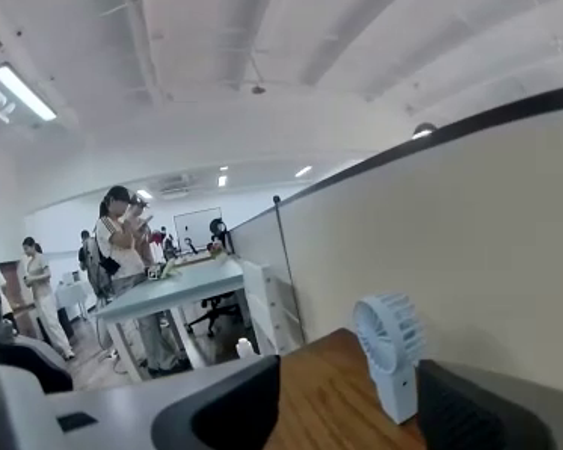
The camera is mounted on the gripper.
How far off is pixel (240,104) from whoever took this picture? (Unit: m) I'd estimate 4.01 metres.
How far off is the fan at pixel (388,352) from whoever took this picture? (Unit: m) I'd estimate 0.15 metres.
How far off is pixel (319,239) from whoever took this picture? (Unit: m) I'd estimate 0.42 metres.
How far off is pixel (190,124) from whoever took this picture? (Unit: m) I'd estimate 3.84 metres.
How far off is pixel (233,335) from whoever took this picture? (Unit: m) I'd estimate 2.10 metres.
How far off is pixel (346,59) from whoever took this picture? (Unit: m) I'd estimate 3.36 metres.
